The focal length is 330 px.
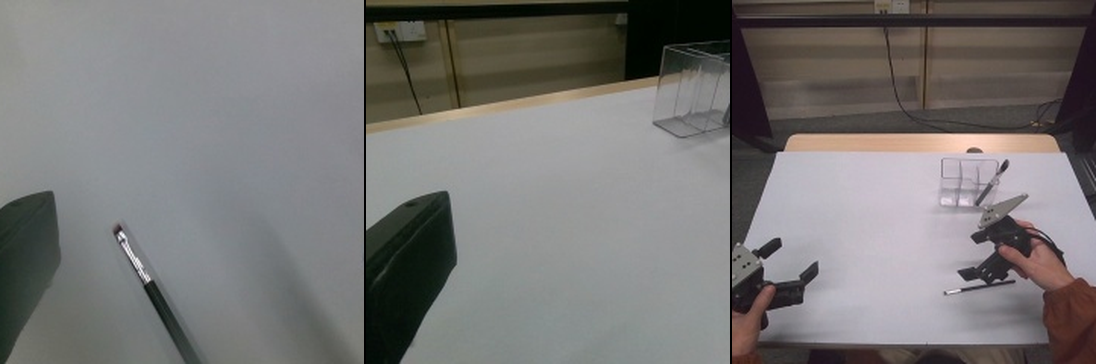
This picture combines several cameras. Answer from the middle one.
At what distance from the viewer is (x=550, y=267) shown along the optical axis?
232 mm

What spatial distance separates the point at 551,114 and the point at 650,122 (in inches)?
5.44

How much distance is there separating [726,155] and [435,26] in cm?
133.5

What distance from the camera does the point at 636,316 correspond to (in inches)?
7.74

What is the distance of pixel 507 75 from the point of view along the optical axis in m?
1.615

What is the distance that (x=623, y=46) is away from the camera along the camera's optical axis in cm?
184.7

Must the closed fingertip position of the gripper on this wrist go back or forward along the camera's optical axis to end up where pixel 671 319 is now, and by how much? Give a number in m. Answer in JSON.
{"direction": "forward", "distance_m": 0.082}

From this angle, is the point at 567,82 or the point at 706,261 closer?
the point at 706,261

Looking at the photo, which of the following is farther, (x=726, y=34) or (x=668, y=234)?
(x=726, y=34)

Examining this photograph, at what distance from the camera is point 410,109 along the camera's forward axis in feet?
4.804

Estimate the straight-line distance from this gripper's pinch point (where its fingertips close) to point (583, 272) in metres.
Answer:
0.128

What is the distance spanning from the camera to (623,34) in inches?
71.07

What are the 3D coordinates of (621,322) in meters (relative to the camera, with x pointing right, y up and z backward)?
(0.044, -0.084, -0.194)

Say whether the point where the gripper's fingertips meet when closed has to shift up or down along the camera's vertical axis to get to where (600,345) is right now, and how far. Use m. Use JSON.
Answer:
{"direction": "down", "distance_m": 0.084}

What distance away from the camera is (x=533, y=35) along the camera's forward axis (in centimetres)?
157.4

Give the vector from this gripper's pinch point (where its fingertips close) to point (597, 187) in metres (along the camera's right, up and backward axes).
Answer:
(0.029, 0.003, -0.201)

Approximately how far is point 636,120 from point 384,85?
1239mm

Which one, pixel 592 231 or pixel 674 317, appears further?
pixel 592 231

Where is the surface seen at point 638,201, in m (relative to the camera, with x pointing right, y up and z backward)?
(0.083, -0.017, -0.296)

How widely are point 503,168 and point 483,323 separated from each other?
0.579 feet

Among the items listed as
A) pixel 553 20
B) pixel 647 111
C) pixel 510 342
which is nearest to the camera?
pixel 510 342

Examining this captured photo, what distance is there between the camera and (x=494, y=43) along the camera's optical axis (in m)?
1.510

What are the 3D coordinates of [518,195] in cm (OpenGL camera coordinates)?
(-2.7, -1.2, -30.6)

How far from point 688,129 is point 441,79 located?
1308 mm

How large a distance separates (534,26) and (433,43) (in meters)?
0.470

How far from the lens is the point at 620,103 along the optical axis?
507 millimetres

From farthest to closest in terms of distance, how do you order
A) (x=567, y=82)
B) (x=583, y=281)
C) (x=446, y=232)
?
1. (x=567, y=82)
2. (x=583, y=281)
3. (x=446, y=232)
